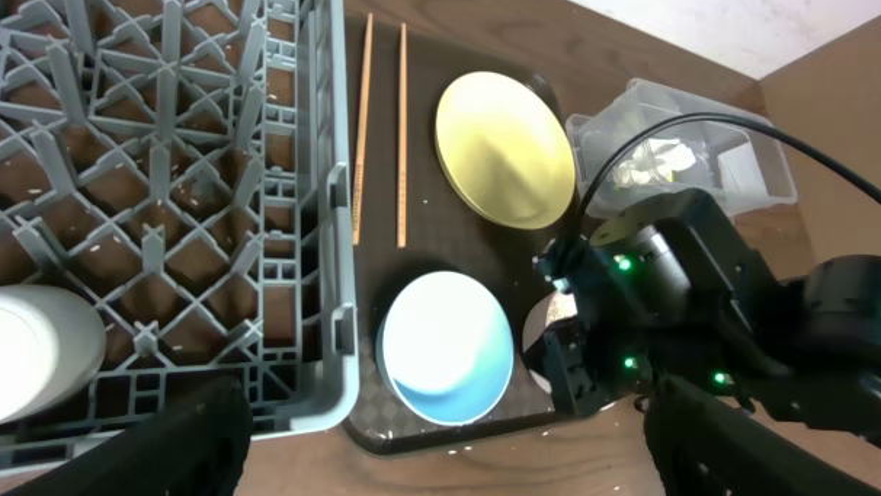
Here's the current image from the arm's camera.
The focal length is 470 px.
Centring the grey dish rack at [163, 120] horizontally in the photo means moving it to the right.
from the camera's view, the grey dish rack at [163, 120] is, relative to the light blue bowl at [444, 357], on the left.
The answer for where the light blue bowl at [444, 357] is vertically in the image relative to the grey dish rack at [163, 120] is down.
